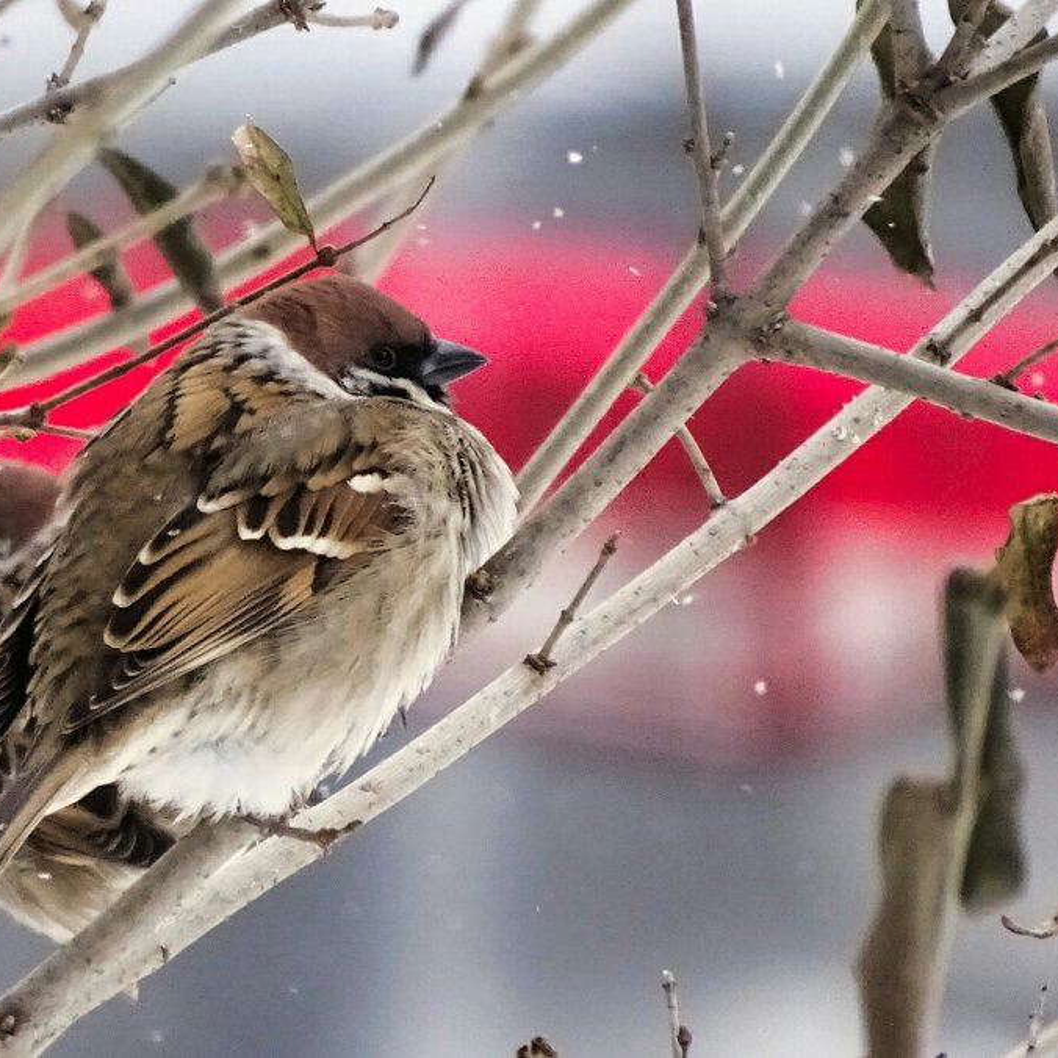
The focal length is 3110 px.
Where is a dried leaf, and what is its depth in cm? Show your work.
Pixel: (997, 739)
Opposite edges: (968, 570), (994, 900)
Size in the image = sqrt((994 - 968)^2 + (900 - 570)^2) = 331 px
Physical size ≈ 5.7 cm
Distance = focal length * physical size / size in the image = 3110 * 5.7 / 331 = 53.6 cm
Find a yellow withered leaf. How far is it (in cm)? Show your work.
Pixel: (1033, 579)
Opposite edges: (1032, 496), (1035, 670)
Size in the image = sqrt((1035 - 1032)^2 + (670 - 496)^2) = 174 px
Physical size ≈ 2.8 cm
Distance = focal length * physical size / size in the image = 3110 * 2.8 / 174 = 50.0 cm
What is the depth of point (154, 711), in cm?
57.1
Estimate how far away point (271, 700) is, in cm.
58.2
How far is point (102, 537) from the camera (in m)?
0.597
